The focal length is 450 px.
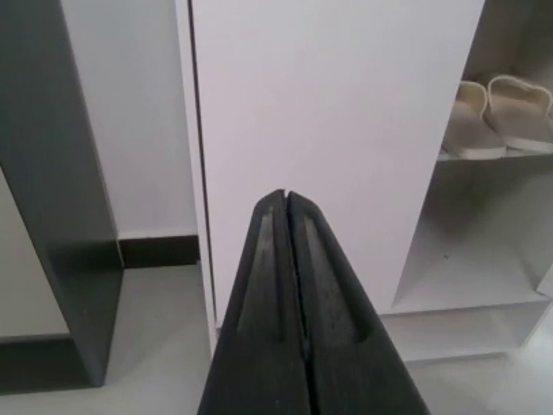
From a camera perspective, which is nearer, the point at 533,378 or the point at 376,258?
the point at 376,258

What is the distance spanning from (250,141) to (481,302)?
0.37m

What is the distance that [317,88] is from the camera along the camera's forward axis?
35.7 cm

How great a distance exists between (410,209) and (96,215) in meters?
0.41

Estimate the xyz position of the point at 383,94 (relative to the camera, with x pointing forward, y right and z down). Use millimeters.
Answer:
(369, 85, -91)

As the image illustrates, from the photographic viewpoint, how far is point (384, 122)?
38.4cm

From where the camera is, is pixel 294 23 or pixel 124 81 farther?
pixel 124 81

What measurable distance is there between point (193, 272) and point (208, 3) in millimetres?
502

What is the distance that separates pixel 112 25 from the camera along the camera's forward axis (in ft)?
1.73

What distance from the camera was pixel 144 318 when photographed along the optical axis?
65.7cm

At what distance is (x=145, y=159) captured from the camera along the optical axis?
0.64 m

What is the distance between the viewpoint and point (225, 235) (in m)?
0.43

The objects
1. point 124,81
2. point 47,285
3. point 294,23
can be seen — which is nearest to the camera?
point 294,23

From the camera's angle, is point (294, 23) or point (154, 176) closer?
point (294, 23)

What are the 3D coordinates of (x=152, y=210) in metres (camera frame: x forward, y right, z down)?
(0.690, -0.196, 0.006)

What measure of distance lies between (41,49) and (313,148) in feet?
0.96

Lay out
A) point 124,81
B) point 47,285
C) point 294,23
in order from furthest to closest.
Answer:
point 124,81, point 47,285, point 294,23

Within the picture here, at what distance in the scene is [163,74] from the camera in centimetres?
56.9

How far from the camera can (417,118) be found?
387 mm

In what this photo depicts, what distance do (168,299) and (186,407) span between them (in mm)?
181

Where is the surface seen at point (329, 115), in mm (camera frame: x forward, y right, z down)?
(373, 43, -75)

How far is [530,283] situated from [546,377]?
0.15 metres

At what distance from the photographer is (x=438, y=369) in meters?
0.62
